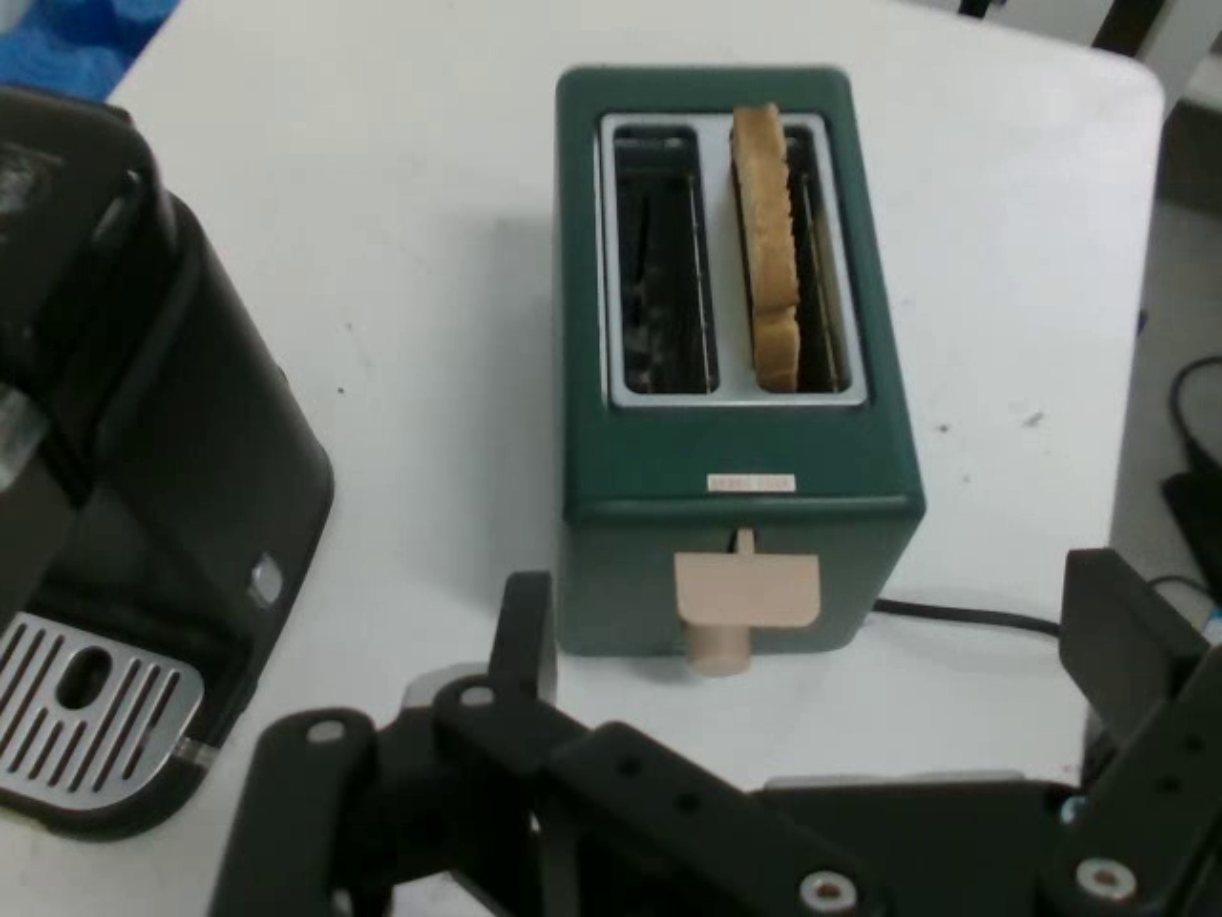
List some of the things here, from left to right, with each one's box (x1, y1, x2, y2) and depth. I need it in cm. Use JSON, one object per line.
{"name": "black coffee machine", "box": [0, 90, 332, 837], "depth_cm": 39.5}
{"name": "blue plastic object", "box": [0, 0, 178, 101], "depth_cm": 74.1}
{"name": "green toaster", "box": [556, 67, 924, 674], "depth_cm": 38.9}
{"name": "bread slice", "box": [733, 103, 800, 392], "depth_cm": 40.3}

